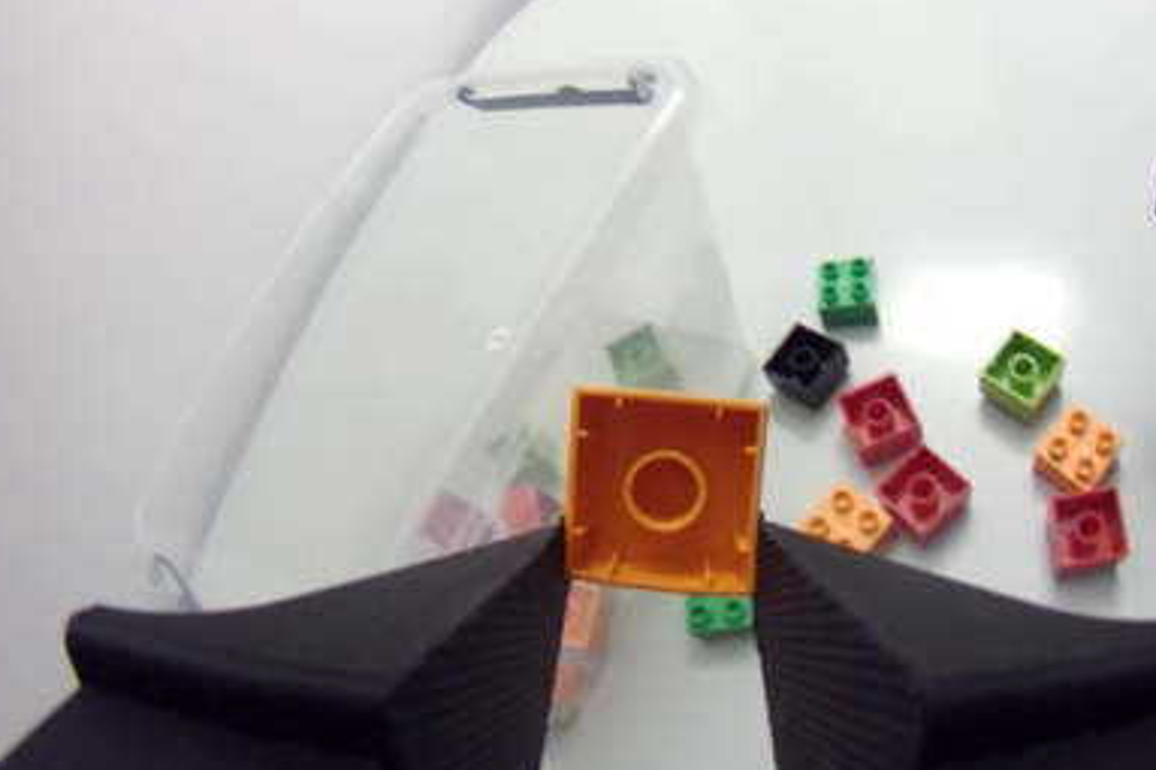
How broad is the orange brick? 3.0 cm
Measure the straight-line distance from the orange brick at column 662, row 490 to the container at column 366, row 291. 27.8 cm
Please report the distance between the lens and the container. 33.2 cm
